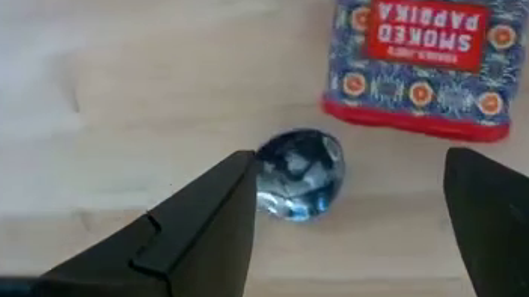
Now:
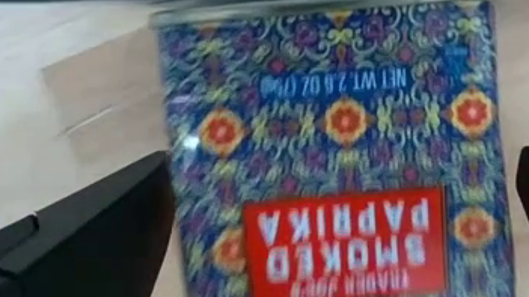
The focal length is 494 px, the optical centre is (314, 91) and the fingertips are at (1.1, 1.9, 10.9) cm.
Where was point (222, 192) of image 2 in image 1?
out of view
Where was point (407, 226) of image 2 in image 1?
[463, 28]
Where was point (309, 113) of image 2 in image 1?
out of view
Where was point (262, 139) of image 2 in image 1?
out of view
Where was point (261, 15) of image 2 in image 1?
out of view
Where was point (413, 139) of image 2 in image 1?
out of view
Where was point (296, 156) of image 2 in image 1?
out of view
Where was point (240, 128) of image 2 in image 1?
out of view
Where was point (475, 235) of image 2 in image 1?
[502, 42]
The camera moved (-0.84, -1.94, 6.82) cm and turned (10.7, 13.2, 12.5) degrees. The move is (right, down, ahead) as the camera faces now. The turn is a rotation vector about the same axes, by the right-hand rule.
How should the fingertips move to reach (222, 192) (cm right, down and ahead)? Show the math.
Match in image 1: out of view, so can't triangulate
Depth by eye ≈ 9.6 cm
Right of the camera = (x − centre x) × depth ÷ focal length = (222 − 314) × 9.6 ÷ 494 = -1.8 cm
Down from the camera = (y − centre y) × depth ÷ focal length = (192 − 91) × 9.6 ÷ 494 = 2.0 cm
Offset = (right, down, depth) − fingertips = (-1.8, 2.0, 9.6) − (1.1, 1.9, 10.9) = (-2.9, 0.1, -1.3) cm
Would closing now pinch that exact spot? maybe
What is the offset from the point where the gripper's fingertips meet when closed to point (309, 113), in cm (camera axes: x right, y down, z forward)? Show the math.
Match in image 1: out of view, so can't triangulate
Depth by eye ≈ 9.7 cm
Right of the camera = (x − centre x) × depth ÷ focal length = (309 − 314) × 9.7 ÷ 494 = -0.1 cm
Down from the camera = (y − centre y) × depth ÷ focal length = (113 − 91) × 9.7 ÷ 494 = 0.4 cm
Offset = (right, down, depth) − fingertips = (-0.1, 0.4, 9.7) − (1.1, 1.9, 10.9) = (-1.2, -1.5, -1.2) cm
Would closing now pinch that exact spot? maybe
